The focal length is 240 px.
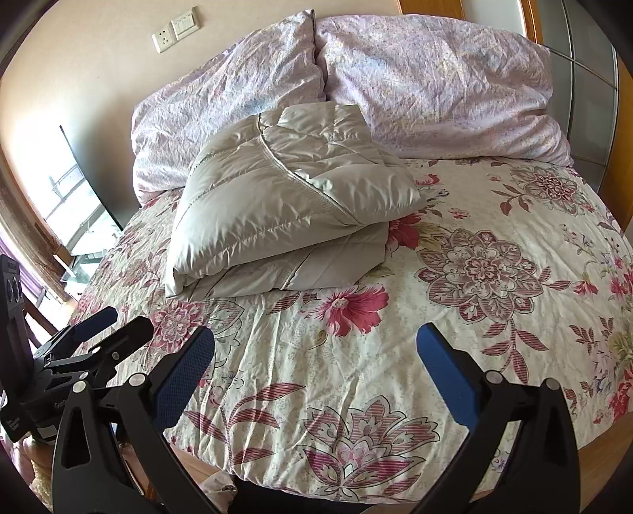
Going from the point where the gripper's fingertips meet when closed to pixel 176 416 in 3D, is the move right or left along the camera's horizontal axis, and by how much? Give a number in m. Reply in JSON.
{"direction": "left", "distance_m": 0.053}

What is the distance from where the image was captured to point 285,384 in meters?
0.195

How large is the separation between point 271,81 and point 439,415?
0.577 meters

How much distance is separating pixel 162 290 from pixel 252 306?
0.173 metres

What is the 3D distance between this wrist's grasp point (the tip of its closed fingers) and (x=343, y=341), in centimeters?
9.6

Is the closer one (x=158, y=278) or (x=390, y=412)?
(x=390, y=412)

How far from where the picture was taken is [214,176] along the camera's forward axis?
0.264 meters

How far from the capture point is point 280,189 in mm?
217

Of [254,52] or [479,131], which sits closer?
[479,131]

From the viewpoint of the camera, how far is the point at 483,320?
0.186 metres

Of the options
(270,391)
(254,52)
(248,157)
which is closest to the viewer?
(270,391)

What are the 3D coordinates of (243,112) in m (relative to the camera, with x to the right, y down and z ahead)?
(-0.157, -0.315, 0.447)

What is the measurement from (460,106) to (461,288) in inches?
13.93

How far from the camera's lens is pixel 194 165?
31.8cm

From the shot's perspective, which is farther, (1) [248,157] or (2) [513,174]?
(2) [513,174]

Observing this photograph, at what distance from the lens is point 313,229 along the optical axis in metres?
0.213

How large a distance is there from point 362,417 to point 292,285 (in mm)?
145

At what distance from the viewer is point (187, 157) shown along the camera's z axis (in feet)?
1.686

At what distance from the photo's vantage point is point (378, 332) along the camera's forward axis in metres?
0.208

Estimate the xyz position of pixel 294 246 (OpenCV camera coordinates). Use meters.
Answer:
(-0.019, -0.010, 0.220)

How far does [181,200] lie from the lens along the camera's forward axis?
302mm

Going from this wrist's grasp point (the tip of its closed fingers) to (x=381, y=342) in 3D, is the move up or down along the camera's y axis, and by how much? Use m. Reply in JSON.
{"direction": "down", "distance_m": 0.039}

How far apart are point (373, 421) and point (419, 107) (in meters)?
0.481

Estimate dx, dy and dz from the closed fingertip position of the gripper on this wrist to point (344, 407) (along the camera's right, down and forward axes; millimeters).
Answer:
(23, 86, 42)

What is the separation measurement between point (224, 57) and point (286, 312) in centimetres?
62.4

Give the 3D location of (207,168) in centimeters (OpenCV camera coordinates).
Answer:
(-14.0, -11.5, 27.9)

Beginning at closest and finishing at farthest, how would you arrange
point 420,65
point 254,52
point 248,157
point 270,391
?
point 270,391 → point 248,157 → point 420,65 → point 254,52
